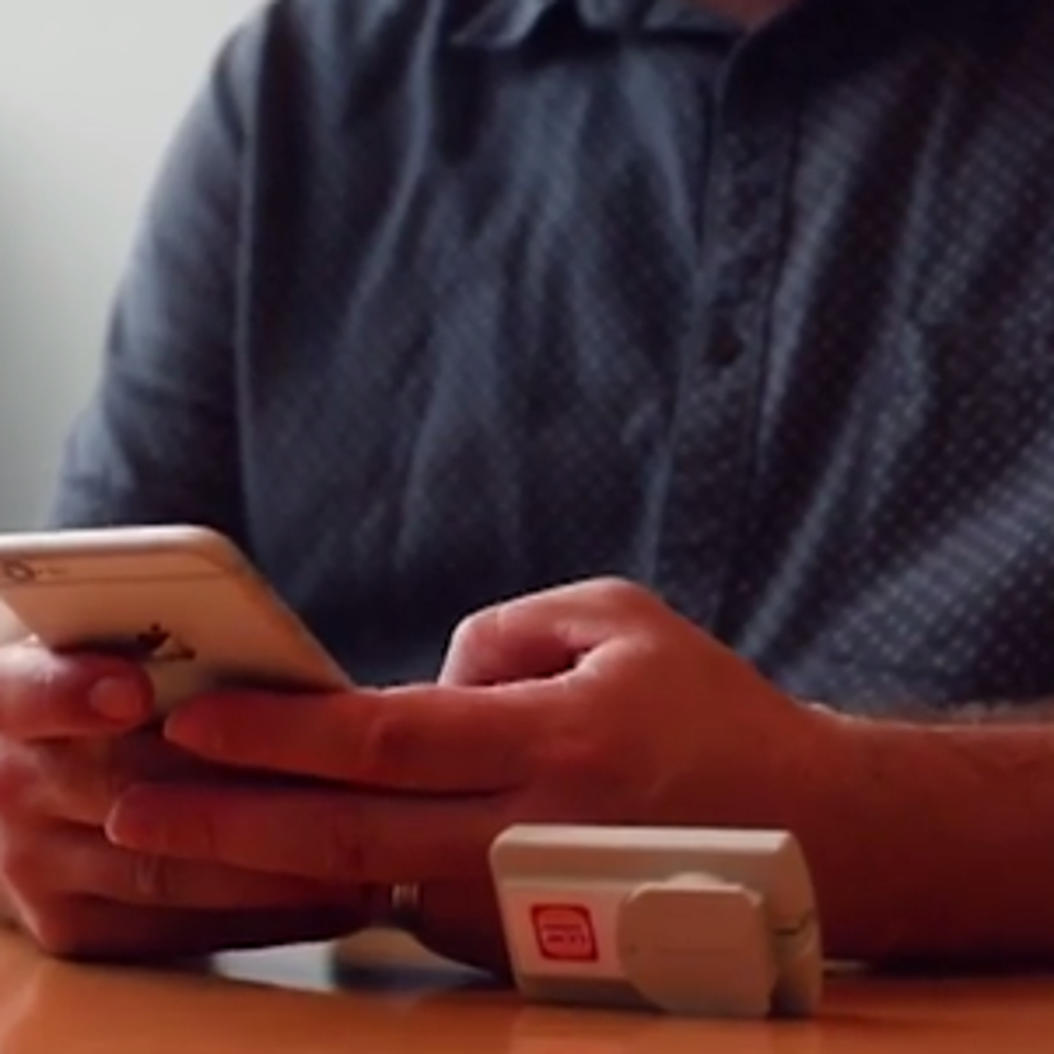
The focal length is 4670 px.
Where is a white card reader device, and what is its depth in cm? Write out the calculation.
Pixel: (660, 919)
Opposite edges: (498, 898), (821, 940)
Apparent size = sqrt((821 - 498)^2 + (940 - 898)^2) = 326 px
Physical size ≈ 7.7 cm
Distance from the camera = focal length * physical size / apparent size = 4670 * 7.7 / 326 = 110.3 cm
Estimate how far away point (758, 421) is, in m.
1.597
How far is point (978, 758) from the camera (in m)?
1.308
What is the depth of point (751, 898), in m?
1.093
